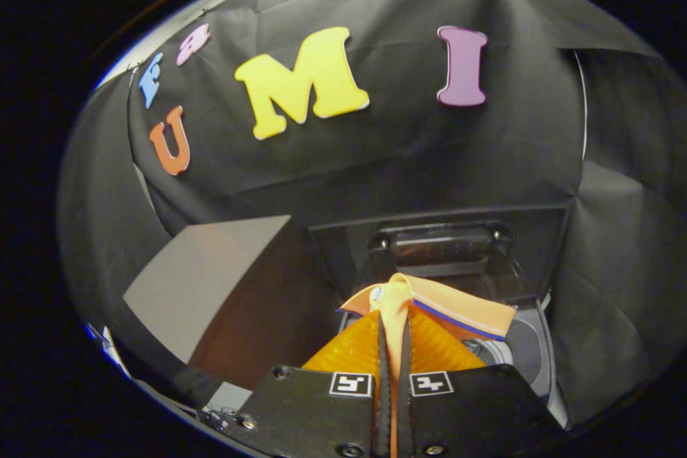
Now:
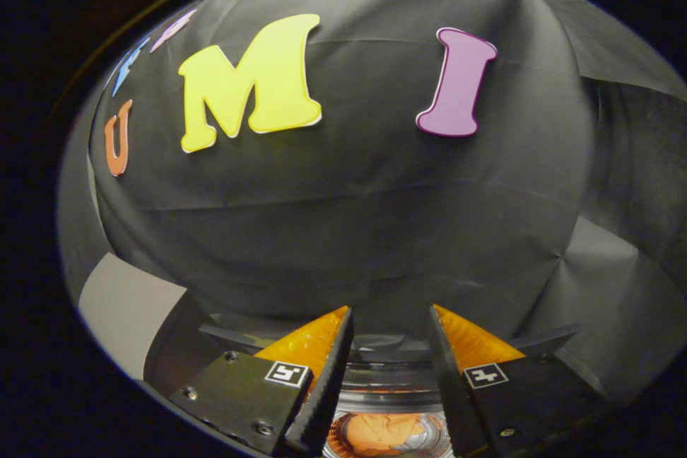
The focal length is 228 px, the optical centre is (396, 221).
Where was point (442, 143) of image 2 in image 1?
[461, 111]
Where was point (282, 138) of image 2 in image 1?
[341, 119]
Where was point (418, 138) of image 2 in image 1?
[442, 110]
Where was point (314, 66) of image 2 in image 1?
[355, 66]
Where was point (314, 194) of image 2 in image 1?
[370, 158]
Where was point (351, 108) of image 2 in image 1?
[388, 93]
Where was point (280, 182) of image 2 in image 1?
[343, 152]
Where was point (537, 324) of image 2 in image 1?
[569, 257]
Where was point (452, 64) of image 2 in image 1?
[455, 54]
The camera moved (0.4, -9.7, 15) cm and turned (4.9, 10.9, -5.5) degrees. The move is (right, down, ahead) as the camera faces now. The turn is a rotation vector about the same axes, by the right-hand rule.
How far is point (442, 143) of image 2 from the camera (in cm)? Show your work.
In image 1: (461, 111)
Lens distortion: too large to triangulate
Estimated depth ≈ 45.3 cm
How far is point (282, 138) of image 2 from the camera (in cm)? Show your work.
In image 1: (341, 119)
Lens distortion: too large to triangulate
Estimated depth ≈ 37.5 cm
